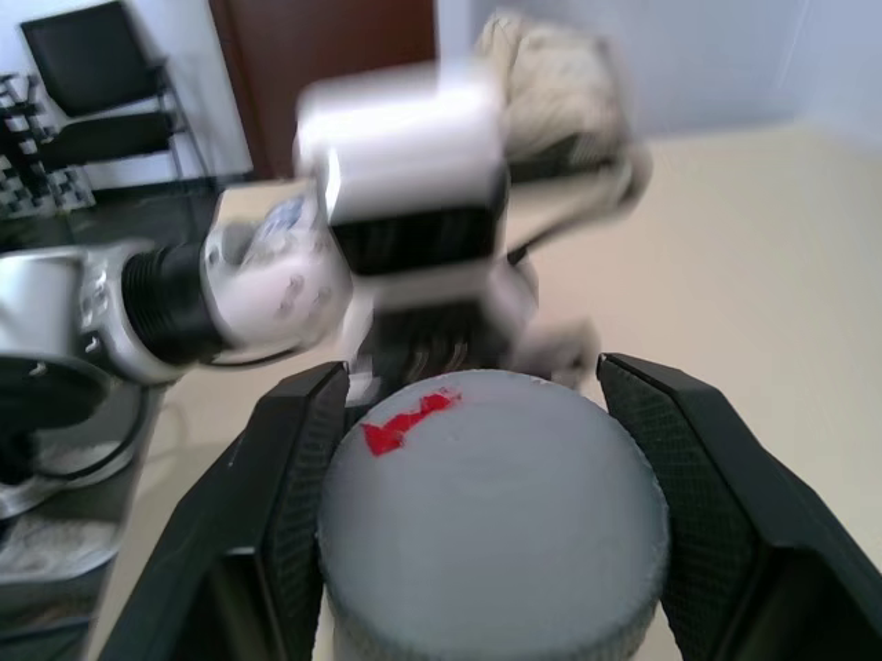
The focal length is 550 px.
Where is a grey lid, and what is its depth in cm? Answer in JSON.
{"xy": [503, 536], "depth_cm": 7.1}
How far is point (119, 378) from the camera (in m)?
0.244
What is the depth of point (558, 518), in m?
0.072
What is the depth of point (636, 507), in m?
0.073
